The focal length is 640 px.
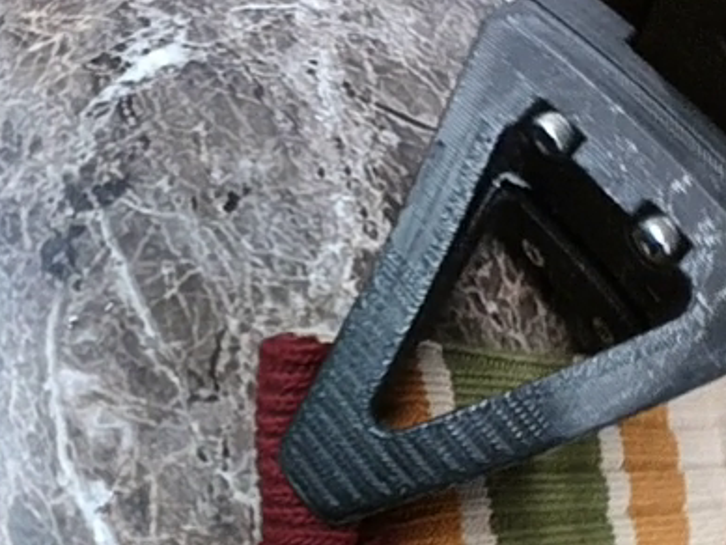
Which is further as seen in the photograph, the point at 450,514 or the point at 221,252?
the point at 221,252

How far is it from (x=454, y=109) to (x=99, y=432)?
0.080m

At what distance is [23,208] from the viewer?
118 mm

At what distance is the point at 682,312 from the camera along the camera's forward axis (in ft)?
0.269

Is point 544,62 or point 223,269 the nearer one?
point 544,62

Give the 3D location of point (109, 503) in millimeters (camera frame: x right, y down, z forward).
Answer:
(-43, 40, 98)

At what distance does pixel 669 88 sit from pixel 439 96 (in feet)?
0.291

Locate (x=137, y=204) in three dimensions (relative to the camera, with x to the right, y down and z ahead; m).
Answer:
(-0.047, -0.015, 0.127)

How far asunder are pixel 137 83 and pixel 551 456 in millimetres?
124

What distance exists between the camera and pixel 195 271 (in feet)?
0.405

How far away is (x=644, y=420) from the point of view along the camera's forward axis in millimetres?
132

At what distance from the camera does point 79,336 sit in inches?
4.34

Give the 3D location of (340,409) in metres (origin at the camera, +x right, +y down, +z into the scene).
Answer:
(-0.003, 0.020, 0.092)

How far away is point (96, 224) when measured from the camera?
122mm

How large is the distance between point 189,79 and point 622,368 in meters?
0.117

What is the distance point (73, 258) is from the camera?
11.7 centimetres

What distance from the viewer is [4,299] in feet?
0.356

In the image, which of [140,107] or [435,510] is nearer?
[435,510]

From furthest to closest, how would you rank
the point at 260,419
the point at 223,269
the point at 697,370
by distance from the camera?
the point at 223,269 > the point at 260,419 > the point at 697,370

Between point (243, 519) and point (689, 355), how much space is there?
0.252 feet

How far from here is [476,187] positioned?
90mm

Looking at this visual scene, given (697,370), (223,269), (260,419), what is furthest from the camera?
(223,269)

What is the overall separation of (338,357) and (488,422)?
0.078ft
